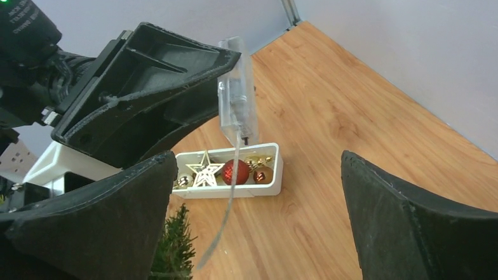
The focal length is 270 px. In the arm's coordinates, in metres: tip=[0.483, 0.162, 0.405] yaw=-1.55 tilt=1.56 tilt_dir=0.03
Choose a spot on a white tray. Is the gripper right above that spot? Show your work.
White tray: pixel (248, 190)
Going straight down, the gripper lands: below the picture
Gap right in the picture ≈ -0.158 m
Gap up in the picture ≈ 0.162 m
Picture right, in the arm's axes = (cos(yaw), sin(yaw)) = (cos(-1.55), sin(-1.55)) = (0.021, -1.000)
Picture up, in the arm's axes = (-sin(yaw), cos(yaw)) = (1.000, 0.021)
Move = gap right × picture right + gap up × picture up = -0.158 × (0.021, -1.000) + 0.162 × (1.000, 0.021) = (0.159, 0.161) m
Target = tip + move = (0.483, 0.162) + (0.159, 0.161) = (0.642, 0.323) m
Length of the move = √(0.159² + 0.161²) = 0.226 m
Lined up (within 0.02 m)? 0.226 ≥ 0.02, so no
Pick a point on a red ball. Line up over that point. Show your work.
Red ball: pixel (244, 168)
Going straight down, the gripper lands: below the picture
Gap right in the picture ≈ -0.157 m
Gap up in the picture ≈ 0.199 m
Picture right, in the arm's axes = (cos(yaw), sin(yaw)) = (cos(-1.55), sin(-1.55)) = (0.021, -1.000)
Picture up, in the arm's axes = (-sin(yaw), cos(yaw)) = (1.000, 0.021)
Move = gap right × picture right + gap up × picture up = -0.157 × (0.021, -1.000) + 0.199 × (1.000, 0.021) = (0.196, 0.161) m
Target = tip + move = (0.483, 0.162) + (0.196, 0.161) = (0.679, 0.323) m
Length of the move = √(0.196² + 0.161²) = 0.254 m
Lined up before the move (within 0.02 m)? 0.254 ≥ 0.02, so no
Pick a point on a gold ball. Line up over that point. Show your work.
Gold ball: pixel (262, 174)
Going straight down, the gripper lands: below the picture
Gap right in the picture ≈ -0.126 m
Gap up in the picture ≈ 0.191 m
Picture right, in the arm's axes = (cos(yaw), sin(yaw)) = (cos(-1.55), sin(-1.55)) = (0.021, -1.000)
Picture up, in the arm's axes = (-sin(yaw), cos(yaw)) = (1.000, 0.021)
Move = gap right × picture right + gap up × picture up = -0.126 × (0.021, -1.000) + 0.191 × (1.000, 0.021) = (0.188, 0.130) m
Target = tip + move = (0.483, 0.162) + (0.188, 0.130) = (0.671, 0.292) m
Length of the move = √(0.188² + 0.130²) = 0.229 m
Lined up before the move (within 0.02 m)? 0.229 ≥ 0.02, so no
